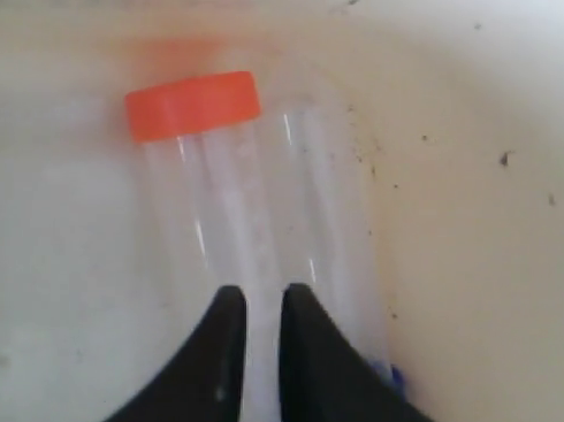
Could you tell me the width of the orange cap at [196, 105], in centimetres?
1.3 centimetres

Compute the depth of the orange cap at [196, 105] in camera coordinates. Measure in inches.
5.3 inches

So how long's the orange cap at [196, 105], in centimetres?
3.2 centimetres

